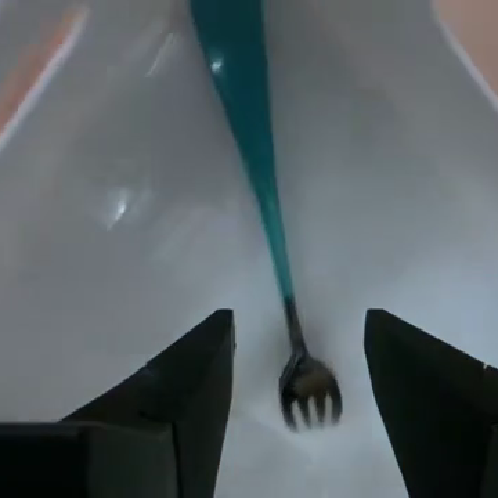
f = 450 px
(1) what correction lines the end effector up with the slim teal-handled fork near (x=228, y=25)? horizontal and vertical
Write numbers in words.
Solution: Twenty millimetres left, seventy-two millimetres up.
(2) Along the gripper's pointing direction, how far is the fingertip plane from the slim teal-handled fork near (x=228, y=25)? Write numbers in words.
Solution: Thirty-eight millimetres.
